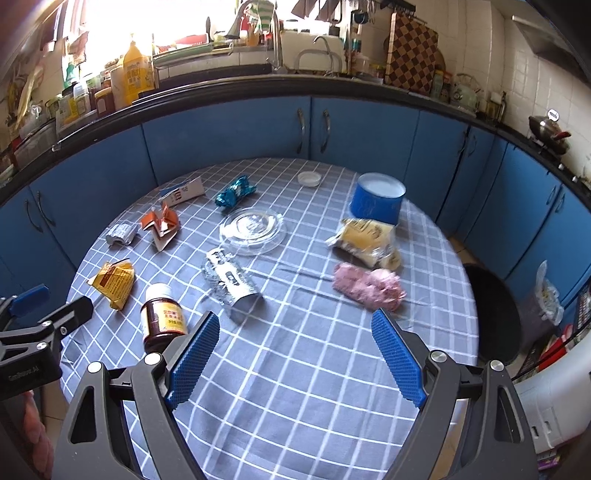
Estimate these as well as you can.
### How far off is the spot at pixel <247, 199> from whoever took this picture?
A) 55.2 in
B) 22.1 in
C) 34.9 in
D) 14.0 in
D)

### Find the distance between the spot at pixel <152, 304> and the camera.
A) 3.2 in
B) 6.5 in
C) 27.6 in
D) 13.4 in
B)

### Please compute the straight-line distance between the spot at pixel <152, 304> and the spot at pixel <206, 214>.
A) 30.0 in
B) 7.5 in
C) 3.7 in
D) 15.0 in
B)

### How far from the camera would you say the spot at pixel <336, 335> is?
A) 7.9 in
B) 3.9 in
A)

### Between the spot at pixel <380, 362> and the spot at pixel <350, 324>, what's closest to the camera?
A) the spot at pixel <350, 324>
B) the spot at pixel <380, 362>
B)

